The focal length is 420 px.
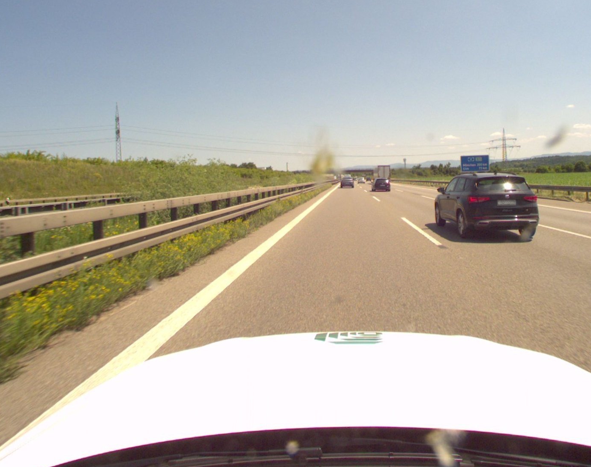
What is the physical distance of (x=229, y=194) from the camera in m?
12.4

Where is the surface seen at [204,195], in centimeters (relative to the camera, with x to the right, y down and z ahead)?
(-211, -94, 1028)

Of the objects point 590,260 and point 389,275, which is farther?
point 590,260

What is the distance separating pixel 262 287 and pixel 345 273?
1391mm

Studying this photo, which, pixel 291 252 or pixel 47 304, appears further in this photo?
pixel 291 252

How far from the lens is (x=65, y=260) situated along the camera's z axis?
5.26 meters

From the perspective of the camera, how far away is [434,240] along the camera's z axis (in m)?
9.62

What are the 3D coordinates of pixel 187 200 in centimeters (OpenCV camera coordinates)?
(-225, -75, 932)

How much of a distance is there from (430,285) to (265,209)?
11147mm

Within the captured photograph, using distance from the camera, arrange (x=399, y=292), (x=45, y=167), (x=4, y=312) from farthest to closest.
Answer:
(x=45, y=167), (x=399, y=292), (x=4, y=312)

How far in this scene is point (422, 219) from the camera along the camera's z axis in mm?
14045

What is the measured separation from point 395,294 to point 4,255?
14.5 feet

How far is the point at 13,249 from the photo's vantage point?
5.85 meters

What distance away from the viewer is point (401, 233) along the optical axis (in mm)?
10899

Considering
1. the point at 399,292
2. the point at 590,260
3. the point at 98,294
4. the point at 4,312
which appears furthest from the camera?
the point at 590,260

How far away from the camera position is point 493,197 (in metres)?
7.90

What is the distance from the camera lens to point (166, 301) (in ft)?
18.1

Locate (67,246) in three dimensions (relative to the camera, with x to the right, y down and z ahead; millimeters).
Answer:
(-2850, 120, 5761)

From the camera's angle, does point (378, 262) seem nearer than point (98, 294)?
No

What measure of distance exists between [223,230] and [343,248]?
287cm

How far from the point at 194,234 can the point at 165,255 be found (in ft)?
5.06

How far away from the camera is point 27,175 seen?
1700 inches

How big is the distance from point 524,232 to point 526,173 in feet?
4.39
